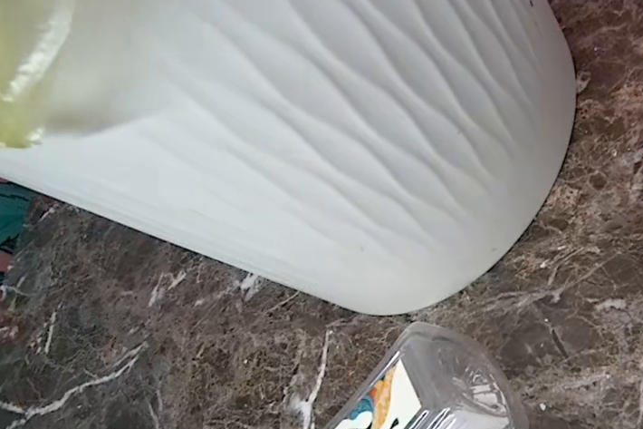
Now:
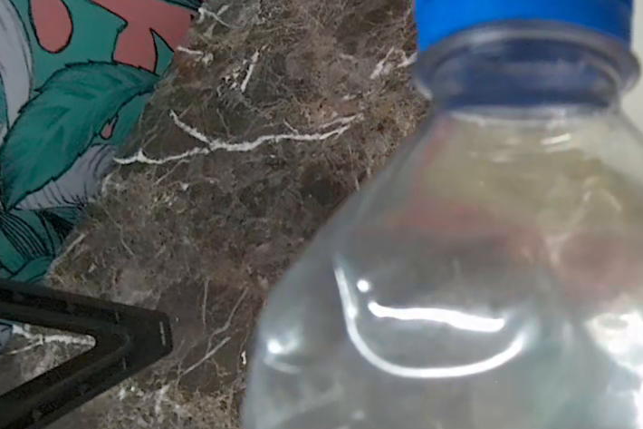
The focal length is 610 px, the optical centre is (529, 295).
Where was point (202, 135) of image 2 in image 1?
[17, 407]
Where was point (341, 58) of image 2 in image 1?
[123, 295]
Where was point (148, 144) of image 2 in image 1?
out of view
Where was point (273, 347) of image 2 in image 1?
moved
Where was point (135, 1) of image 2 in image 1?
out of view
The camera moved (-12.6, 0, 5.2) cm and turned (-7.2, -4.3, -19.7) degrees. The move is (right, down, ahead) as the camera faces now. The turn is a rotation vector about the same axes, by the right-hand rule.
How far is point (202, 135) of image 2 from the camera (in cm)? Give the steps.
Match in image 1: (17, 407)
Lens distortion: small, but non-square pixels can throw off triangulation
Estimated depth ≈ 51.7 cm
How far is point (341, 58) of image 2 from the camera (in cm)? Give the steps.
Match in image 1: (123, 295)
Lens distortion: small, but non-square pixels can throw off triangulation
Estimated depth ≈ 47.6 cm
